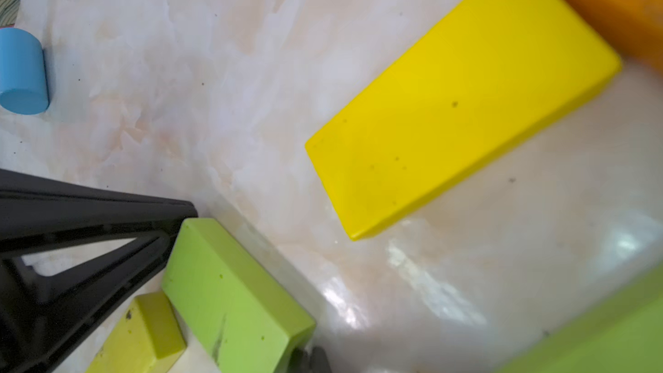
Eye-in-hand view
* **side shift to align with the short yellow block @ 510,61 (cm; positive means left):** -3.9
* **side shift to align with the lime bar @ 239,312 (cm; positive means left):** 2.4
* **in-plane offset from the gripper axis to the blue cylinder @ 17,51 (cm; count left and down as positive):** [22.9, -7.7]
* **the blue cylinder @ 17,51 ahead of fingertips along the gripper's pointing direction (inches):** 7.5
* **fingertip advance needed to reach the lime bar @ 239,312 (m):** 0.009
